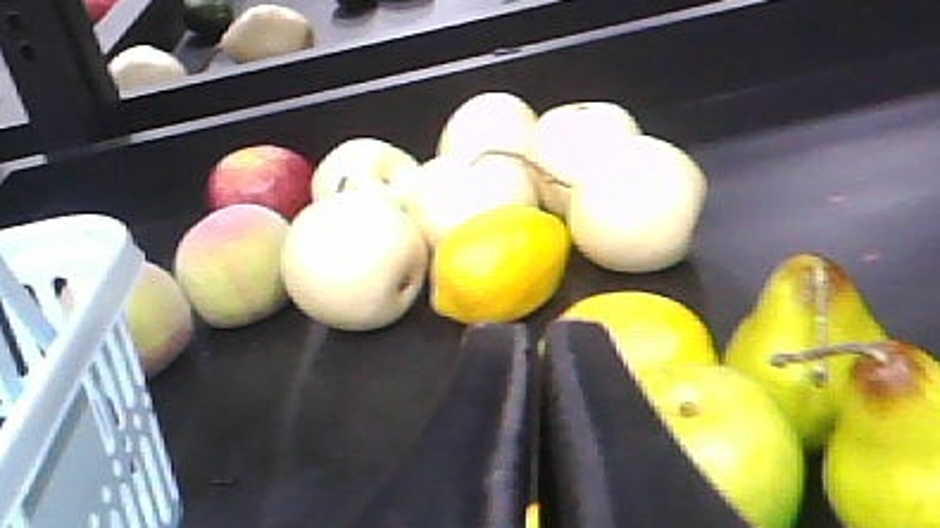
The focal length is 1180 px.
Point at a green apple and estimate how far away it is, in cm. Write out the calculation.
Pixel: (715, 412)
Edge pixels: (679, 364), (795, 512)
Size in pixels = √((795 - 679)² + (512 - 364)²) = 188 px
Real size ≈ 7.3 cm
Distance from the camera = focal length · real size / size in pixels = 1180 · 7.3 / 188 = 45.8 cm
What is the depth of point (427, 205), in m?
0.728
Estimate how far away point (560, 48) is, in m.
0.907
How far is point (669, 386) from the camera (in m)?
0.481
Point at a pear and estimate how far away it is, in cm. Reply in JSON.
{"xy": [931, 472], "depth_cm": 42.3}
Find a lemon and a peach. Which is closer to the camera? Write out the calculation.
Lemon: pixel (498, 265), depth ≈ 65.9 cm
Peach: pixel (229, 253), depth ≈ 72.9 cm
Depths: 65.9 < 72.9
Closer: lemon
